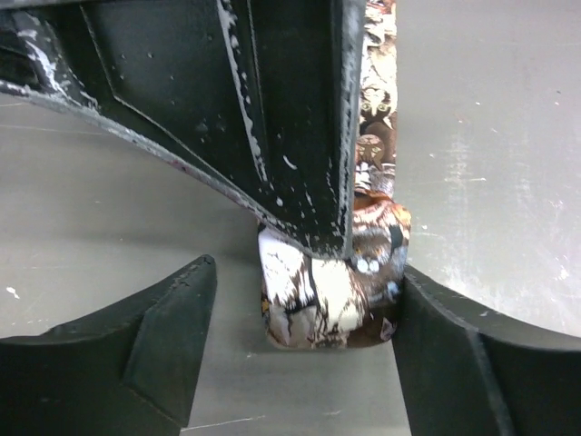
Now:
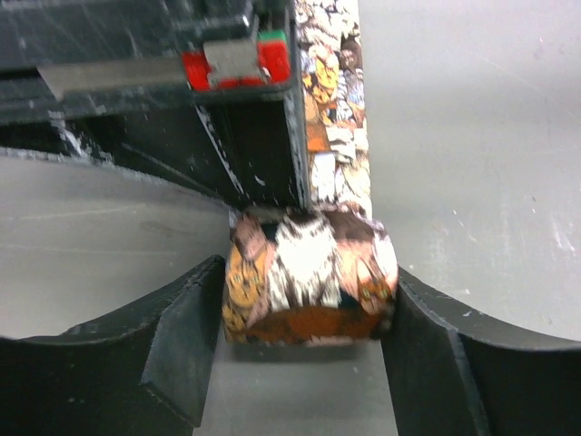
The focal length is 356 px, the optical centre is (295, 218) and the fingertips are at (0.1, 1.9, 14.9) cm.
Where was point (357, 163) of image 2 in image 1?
[384, 47]
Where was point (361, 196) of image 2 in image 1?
[386, 83]
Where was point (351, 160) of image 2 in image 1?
[379, 43]
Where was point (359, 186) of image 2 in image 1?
[385, 72]
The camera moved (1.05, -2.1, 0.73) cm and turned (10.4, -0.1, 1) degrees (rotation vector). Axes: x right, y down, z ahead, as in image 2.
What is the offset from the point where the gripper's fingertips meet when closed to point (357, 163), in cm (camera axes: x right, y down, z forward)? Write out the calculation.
Match in image 1: (384, 47)
Lens distortion: small
With the camera's turn undone = (384, 47) rotated by (-10.4, 0.1, -1) degrees = (377, 119)
Shift in y = 119 - 163 = -44 px
Pixels from centre = 119 - 218 = -99 px
Depth = (focal length * move down - pixels from centre * move ahead) / shift = (356 * (-2.1) - (-99) * 0.73) / (-44) = (-747.6 - (-72.27)) / (-44) = -675.33 / (-44) = 15.3 cm
Right of the camera = (x - centre x) * depth / focal length = (357 - 295) * 15.3 / 356 = 2.7 cm
Down from the camera = (y - centre y) * depth / focal length = (163 - 218) * 15.3 / 356 = -2.4 cm
From the fingertips = (right, down, depth) - fingertips = (2.7, -2.4, 15.3) - (0.1, 1.9, 14.9) = (2.6, -4.3, 0.4) cm
Would the fingertips close on that exact spot? no
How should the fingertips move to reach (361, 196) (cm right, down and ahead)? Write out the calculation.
Match in image 1: (386, 83)
Lens distortion: small
With the camera's turn undone = (386, 83) rotated by (-10.4, 0.1, -1) degrees = (380, 151)
Shift in y = 151 - 196 = -45 px
Pixels from centre = 151 - 218 = -67 px
Depth = (focal length * move down - pixels from centre * move ahead) / shift = (356 * (-2.1) - (-67) * 0.73) / (-45) = (-747.6 - (-48.91)) / (-45) = -698.69 / (-45) = 15.5 cm
Right of the camera = (x - centre x) * depth / focal length = (361 - 295) * 15.5 / 356 = 2.9 cm
Down from the camera = (y - centre y) * depth / focal length = (196 - 218) * 15.5 / 356 = -1.0 cm
From the fingertips = (right, down, depth) - fingertips = (2.9, -1.0, 15.5) - (0.1, 1.9, 14.9) = (2.8, -2.9, 0.6) cm
Would the fingertips close on that exact spot? no
